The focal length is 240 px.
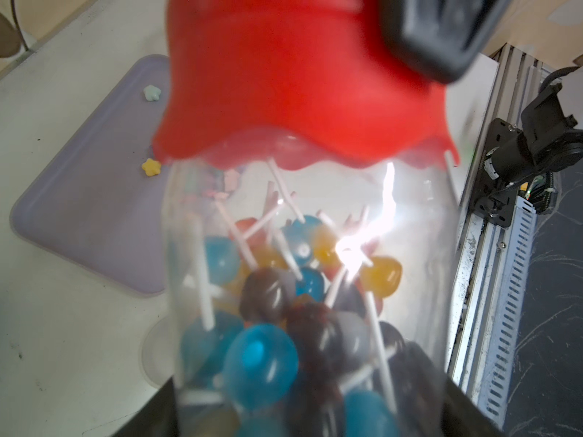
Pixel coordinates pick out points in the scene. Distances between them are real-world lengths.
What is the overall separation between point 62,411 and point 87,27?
1.705 ft

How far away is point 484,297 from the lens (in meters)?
0.340

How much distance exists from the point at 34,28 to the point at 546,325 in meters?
0.905

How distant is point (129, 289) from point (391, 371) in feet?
1.110

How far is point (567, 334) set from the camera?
0.330m

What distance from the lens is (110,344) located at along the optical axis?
30.5cm

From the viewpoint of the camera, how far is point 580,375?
315 millimetres

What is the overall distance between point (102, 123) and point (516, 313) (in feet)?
2.181

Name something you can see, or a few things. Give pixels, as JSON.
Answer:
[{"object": "clear jar", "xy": [304, 283]}, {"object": "candies", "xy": [258, 355]}]

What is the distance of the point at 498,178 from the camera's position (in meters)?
0.378

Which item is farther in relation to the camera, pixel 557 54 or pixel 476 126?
pixel 557 54

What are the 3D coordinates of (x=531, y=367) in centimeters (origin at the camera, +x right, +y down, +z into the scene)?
(33.7, 19.6, 31.5)

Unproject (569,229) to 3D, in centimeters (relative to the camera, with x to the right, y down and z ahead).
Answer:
(47.8, 1.7, 37.9)

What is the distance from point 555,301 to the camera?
34.3 cm

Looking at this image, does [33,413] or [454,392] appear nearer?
[454,392]

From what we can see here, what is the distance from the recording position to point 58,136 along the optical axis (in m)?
0.374

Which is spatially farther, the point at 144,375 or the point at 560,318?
the point at 560,318

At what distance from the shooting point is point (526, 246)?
1.202 feet
